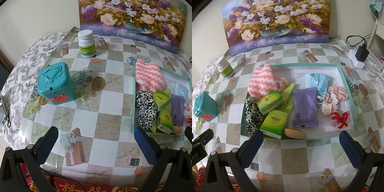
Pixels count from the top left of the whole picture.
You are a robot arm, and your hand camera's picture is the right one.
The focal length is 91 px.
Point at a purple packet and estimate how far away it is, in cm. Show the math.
Pixel: (306, 106)
Opposite edges: (303, 89), (305, 127)
Size in pixels = √((305 - 303)² + (127 - 89)²) = 38 px
Real size ≈ 9.4 cm
Depth = focal length × real size / size in pixels = 91 × 9.4 / 38 = 22.5 cm
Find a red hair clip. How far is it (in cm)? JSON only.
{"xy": [340, 119], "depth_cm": 20.3}
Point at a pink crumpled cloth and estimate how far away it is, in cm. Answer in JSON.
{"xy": [334, 97], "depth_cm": 22.4}
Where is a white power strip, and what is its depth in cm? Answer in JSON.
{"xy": [359, 64], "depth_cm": 31.7}
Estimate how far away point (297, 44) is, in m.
0.39
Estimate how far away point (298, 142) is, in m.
0.20
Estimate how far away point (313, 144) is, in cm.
20.2
